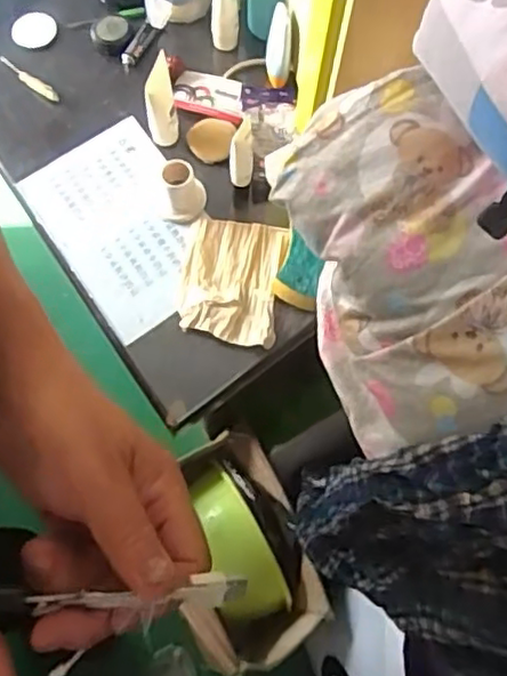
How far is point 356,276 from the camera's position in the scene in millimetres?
421

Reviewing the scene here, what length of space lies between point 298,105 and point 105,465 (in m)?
0.496

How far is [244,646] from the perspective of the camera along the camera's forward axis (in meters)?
1.225

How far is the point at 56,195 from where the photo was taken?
2.318 feet

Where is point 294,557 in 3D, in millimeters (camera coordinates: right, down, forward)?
(60, 316, 1138)

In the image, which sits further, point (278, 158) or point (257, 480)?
point (257, 480)

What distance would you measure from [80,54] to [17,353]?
1.697 ft

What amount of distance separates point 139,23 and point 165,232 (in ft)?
0.904

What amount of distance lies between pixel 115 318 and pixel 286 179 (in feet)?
0.952

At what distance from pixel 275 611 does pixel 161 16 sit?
36.96 inches

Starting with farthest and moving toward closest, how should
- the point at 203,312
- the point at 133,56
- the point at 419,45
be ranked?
the point at 133,56 → the point at 203,312 → the point at 419,45

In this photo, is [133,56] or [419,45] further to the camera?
[133,56]

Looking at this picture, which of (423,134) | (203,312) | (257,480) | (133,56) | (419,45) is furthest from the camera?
(257,480)

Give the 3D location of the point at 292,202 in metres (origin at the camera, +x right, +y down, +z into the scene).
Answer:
(0.025, -0.089, 0.441)

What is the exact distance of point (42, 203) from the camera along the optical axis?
70.4 cm

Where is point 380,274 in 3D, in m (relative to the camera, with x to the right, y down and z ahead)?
(0.074, -0.040, 0.409)

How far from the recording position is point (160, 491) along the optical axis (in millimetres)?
357

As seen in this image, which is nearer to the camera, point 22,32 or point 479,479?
point 479,479

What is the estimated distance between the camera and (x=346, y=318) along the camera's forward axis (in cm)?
45.2

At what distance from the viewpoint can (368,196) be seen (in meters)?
0.414

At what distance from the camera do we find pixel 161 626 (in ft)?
4.288

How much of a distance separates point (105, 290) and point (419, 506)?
38.4 cm

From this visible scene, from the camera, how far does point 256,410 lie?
4.242 ft
